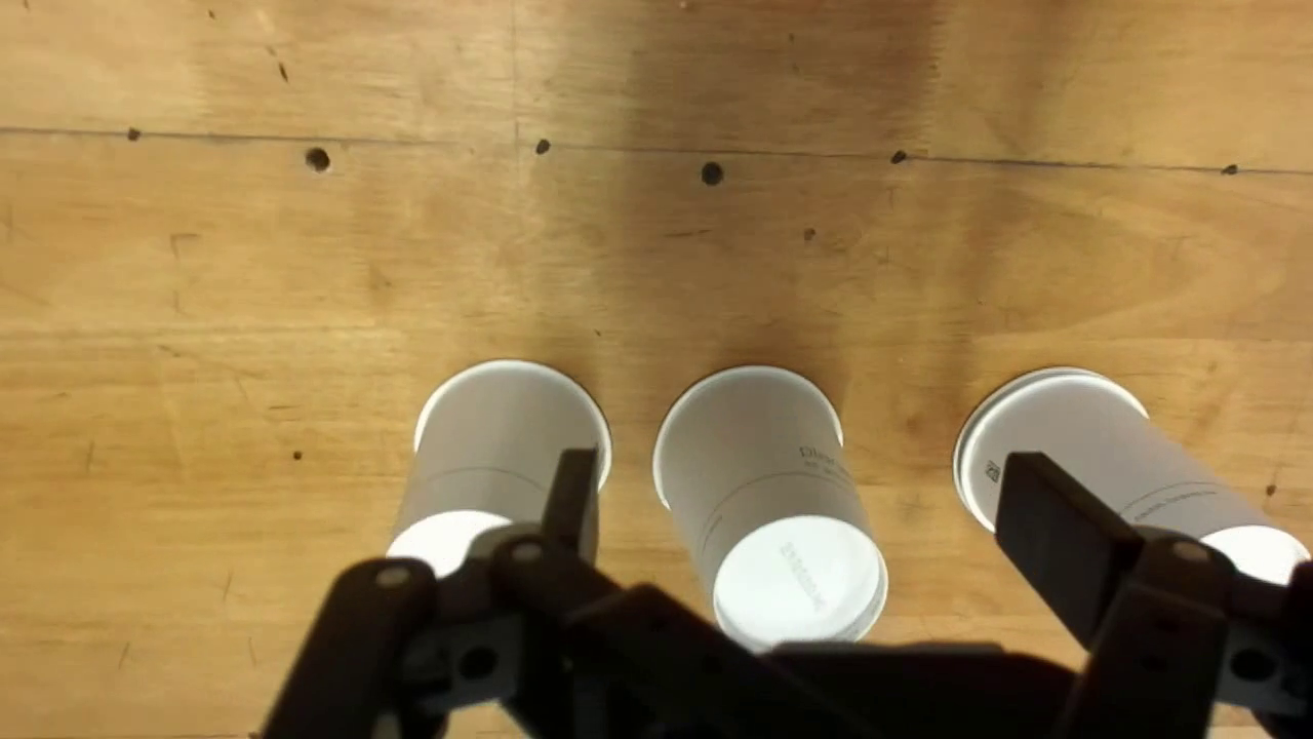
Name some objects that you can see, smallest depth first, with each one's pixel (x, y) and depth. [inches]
- white paper cup: [754, 480], 10.6 in
- white paper cup: [489, 440], 11.1 in
- white paper cup: [1089, 425], 12.2 in

